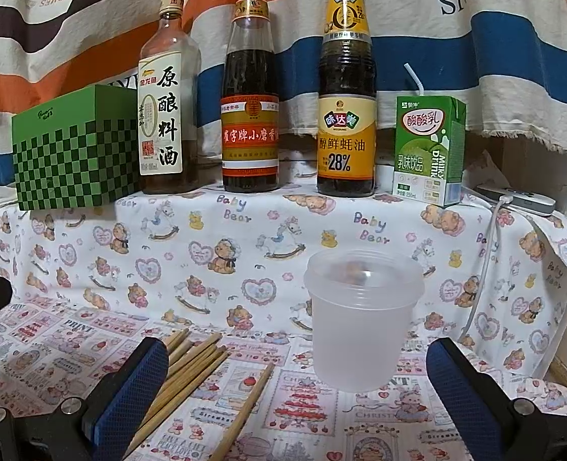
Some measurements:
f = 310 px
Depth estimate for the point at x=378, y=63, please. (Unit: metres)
0.300 m

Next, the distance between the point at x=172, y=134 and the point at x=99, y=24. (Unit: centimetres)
23.1 cm

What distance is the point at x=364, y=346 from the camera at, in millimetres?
216 mm

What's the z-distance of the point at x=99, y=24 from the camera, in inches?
12.0 in

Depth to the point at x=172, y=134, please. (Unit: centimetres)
31.6 cm

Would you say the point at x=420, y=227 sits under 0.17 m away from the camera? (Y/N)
N

